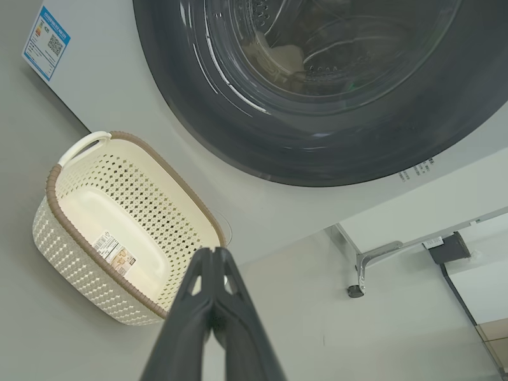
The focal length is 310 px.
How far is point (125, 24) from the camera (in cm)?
45.3
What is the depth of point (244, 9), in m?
0.421
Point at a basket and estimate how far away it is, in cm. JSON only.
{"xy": [125, 223], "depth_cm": 58.4}
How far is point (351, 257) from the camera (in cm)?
135.0
